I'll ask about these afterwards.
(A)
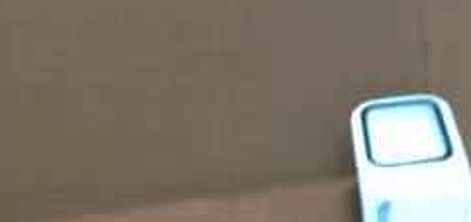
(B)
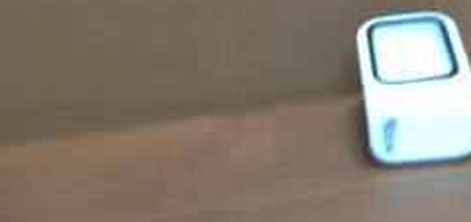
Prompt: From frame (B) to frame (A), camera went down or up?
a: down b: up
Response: b

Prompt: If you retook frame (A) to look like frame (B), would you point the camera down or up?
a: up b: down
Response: b

